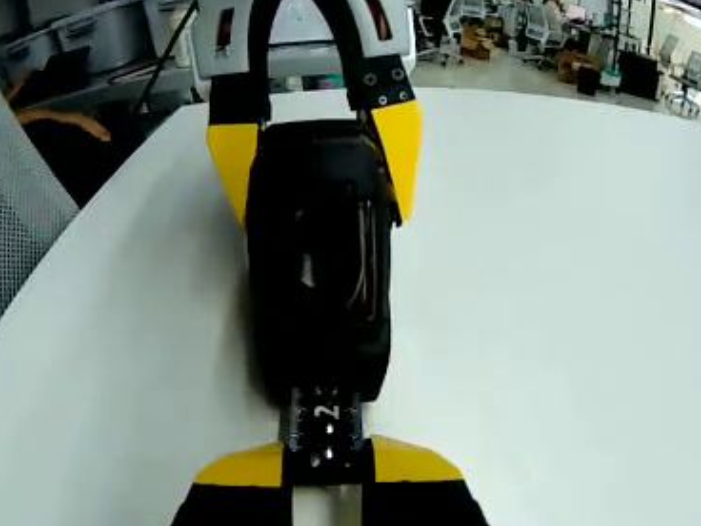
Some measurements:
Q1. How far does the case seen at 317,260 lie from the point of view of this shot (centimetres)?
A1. Roughly 12 centimetres.

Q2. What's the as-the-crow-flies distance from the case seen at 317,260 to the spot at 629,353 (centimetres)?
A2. Roughly 16 centimetres in a straight line.

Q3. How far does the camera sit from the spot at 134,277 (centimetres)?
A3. Looks like 21 centimetres.

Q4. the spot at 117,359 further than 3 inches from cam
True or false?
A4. True

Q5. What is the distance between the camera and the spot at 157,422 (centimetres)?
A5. Looks like 14 centimetres.

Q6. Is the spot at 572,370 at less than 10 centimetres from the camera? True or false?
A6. False

